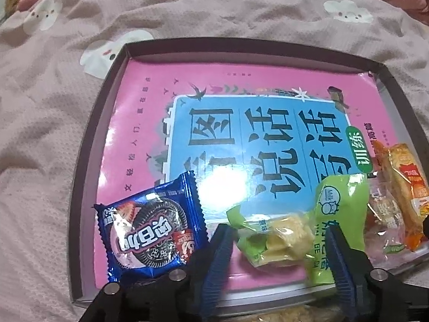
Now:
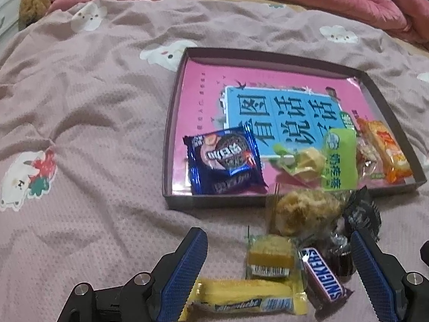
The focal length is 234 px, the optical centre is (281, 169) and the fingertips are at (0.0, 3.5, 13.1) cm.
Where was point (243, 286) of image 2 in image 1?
out of view
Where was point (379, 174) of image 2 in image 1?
[397, 246]
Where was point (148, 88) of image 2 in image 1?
[74, 112]
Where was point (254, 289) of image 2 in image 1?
out of view
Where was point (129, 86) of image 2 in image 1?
[54, 111]
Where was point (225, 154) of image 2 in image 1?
[146, 239]
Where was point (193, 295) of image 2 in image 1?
out of view
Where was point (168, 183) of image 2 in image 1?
[75, 285]
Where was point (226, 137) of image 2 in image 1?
[149, 206]
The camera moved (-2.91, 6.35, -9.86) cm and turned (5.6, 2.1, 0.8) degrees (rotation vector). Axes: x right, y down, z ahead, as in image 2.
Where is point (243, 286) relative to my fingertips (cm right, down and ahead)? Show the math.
In image 1: out of view, so can't triangulate
Depth ≈ 15.1 cm
Right of the camera ≈ -2.7 cm
Down from the camera ≈ 8.4 cm
Offset = (right, down, depth) − fingertips = (-2.7, 8.4, 15.1) − (0.0, 3.5, 13.1) = (-2.7, 4.9, 2.0) cm
Between the fingers? no
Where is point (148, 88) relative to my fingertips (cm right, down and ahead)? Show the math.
In image 1: (74, 112)
Lens distortion: too large to triangulate
Depth ≈ 23.6 cm
Right of the camera ≈ -16.0 cm
Down from the camera ≈ -9.8 cm
Offset = (right, down, depth) − fingertips = (-16.0, -9.8, 23.6) − (0.0, 3.5, 13.1) = (-16.0, -13.3, 10.5) cm
Between the fingers? no
